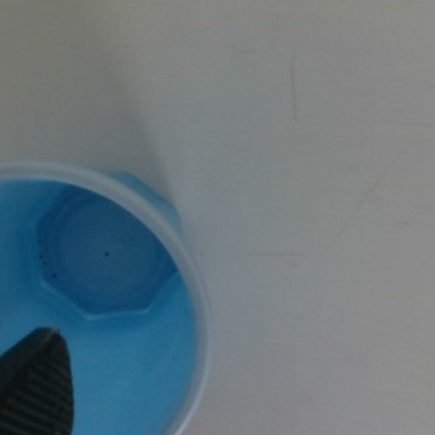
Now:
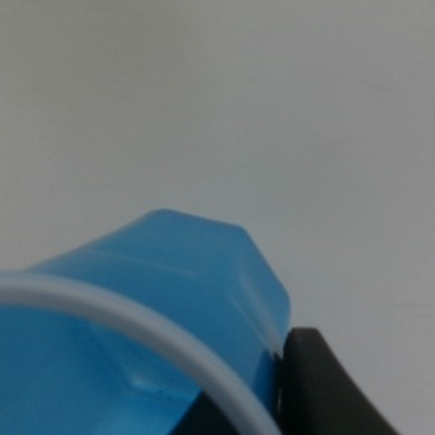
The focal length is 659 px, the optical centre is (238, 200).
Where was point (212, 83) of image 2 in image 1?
[58, 45]
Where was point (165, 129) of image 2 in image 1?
[13, 92]
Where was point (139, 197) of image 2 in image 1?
out of view
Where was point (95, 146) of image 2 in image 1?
out of view
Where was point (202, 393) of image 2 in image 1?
on the gripper
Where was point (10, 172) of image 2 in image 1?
out of view
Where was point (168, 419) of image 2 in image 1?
on the gripper
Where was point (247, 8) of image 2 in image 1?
out of view
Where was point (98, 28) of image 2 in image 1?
out of view
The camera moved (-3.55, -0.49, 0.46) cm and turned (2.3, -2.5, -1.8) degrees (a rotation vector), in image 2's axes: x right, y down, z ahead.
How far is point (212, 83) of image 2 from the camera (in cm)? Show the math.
Same point in image 1: (58, 45)
Lens distortion: small
With the camera's turn undone = (58, 45) rotated by (-2.3, 2.5, 1.8) degrees = (94, 69)
Disparity in x = 94 - 212 = -118 px
Pixels from centre = 94 - 238 = -144 px
Depth = (focal length * move right - pixels from centre * move ahead) / disparity = (659 * (-3.55) - (-144) * 0.46) / (-118) = (-2339.45 - (-66.24)) / (-118) = -2273.21 / (-118) = 19.3 cm
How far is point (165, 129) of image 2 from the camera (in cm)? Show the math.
Same point in image 1: (13, 92)
Lens distortion: small
With the camera's turn undone = (13, 92) rotated by (-2.3, 2.5, 1.8) degrees = (49, 114)
Disparity in x = 49 - 165 = -116 px
Pixels from centre = 49 - 238 = -189 px
Depth = (focal length * move right - pixels from centre * move ahead) / disparity = (659 * (-3.55) - (-189) * 0.46) / (-116) = (-2339.45 - (-86.94)) / (-116) = -2252.51 / (-116) = 19.4 cm
